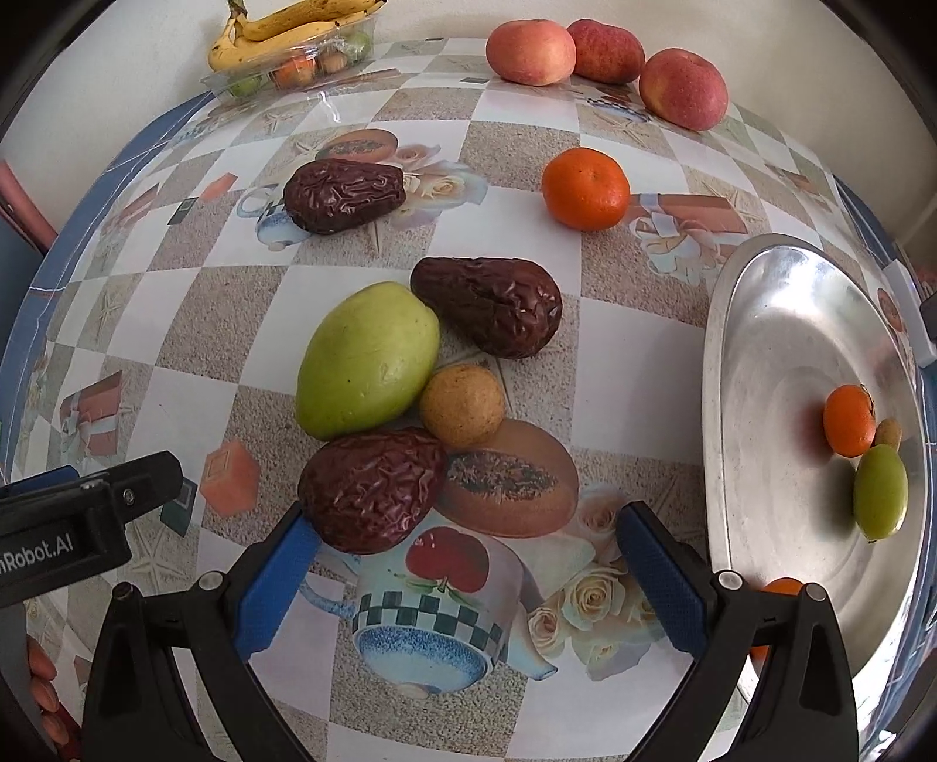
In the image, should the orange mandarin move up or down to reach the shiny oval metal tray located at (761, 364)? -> down
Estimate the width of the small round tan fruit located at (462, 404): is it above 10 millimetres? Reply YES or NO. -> YES
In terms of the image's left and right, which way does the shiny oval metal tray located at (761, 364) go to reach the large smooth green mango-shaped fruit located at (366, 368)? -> left
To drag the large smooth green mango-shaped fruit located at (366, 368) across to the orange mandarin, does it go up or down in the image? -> up
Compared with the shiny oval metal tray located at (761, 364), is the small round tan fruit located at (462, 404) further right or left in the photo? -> left
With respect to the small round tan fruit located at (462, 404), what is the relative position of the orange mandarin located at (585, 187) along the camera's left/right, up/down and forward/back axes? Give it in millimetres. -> right by 49; up by 87; forward by 20
